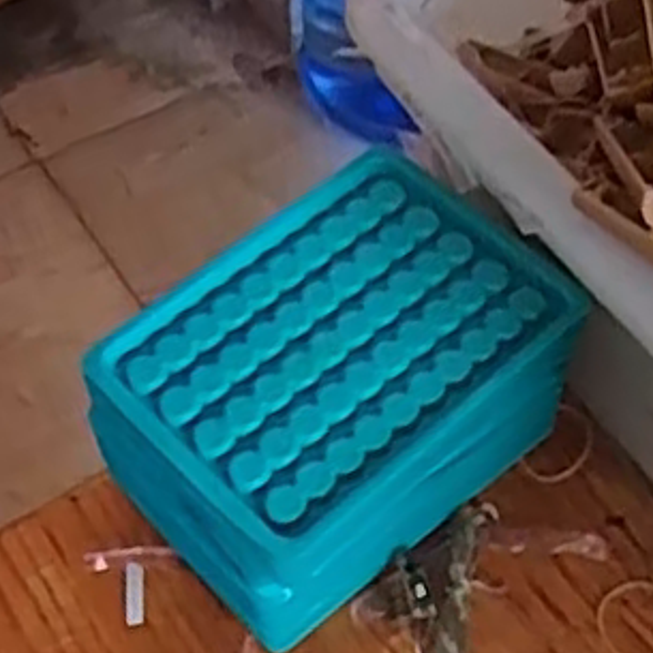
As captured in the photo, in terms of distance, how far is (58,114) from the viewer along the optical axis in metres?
1.25

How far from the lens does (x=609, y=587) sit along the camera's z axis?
1.362ft

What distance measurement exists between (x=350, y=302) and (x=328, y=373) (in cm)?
2.7

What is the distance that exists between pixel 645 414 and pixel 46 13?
41.15 inches

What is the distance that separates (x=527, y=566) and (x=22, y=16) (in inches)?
41.54

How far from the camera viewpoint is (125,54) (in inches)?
50.86

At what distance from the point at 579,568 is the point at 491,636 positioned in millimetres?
40

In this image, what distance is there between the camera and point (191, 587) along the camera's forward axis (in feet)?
1.39

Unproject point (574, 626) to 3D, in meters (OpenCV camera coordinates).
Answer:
(0.081, 0.098, 0.408)

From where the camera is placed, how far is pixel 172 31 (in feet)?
4.34

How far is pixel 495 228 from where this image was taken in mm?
406

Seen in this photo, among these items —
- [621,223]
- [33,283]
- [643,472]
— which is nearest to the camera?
[621,223]

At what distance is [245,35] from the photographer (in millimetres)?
1335

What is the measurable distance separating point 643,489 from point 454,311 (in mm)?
103

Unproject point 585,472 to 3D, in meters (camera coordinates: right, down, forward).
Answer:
(0.091, 0.051, 0.439)

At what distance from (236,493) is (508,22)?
189 millimetres

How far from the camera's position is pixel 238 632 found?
41.1 centimetres

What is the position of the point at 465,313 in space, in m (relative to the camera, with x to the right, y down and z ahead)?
(0.043, -0.004, 0.392)

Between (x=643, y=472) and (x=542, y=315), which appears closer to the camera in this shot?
(x=542, y=315)

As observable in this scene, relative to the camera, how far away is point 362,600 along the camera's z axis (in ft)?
1.36

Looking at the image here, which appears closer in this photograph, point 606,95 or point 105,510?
point 606,95

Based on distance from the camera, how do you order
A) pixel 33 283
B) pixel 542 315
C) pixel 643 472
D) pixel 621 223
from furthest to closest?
pixel 33 283
pixel 643 472
pixel 542 315
pixel 621 223
